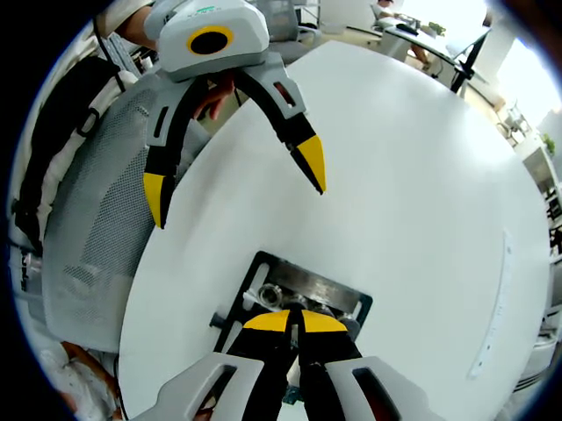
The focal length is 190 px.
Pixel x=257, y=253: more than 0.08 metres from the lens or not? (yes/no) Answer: Yes
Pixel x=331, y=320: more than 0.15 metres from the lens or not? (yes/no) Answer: No
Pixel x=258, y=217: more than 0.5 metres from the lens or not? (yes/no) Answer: No
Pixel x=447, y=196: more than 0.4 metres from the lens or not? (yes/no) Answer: No
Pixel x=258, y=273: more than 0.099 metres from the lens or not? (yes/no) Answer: Yes
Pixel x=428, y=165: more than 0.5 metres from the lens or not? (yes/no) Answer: No
